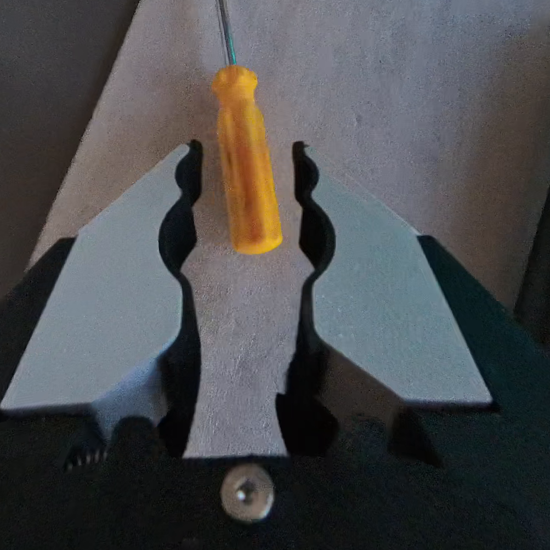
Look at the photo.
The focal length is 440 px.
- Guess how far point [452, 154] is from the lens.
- 15.8 centimeters
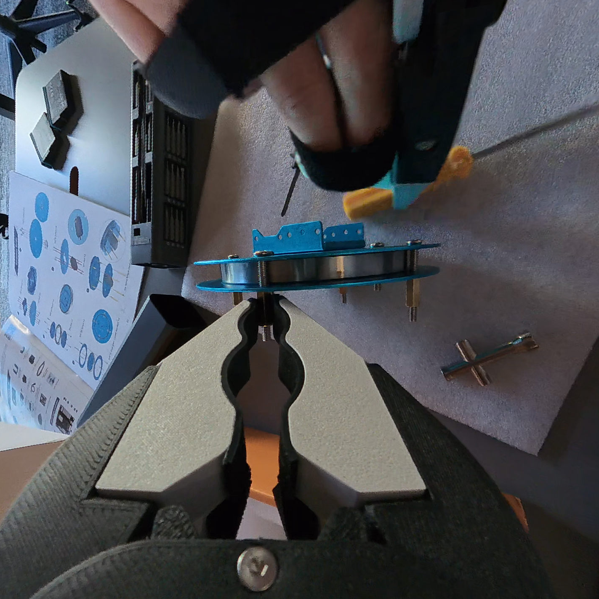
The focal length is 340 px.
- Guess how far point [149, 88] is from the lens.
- 28.3 centimeters
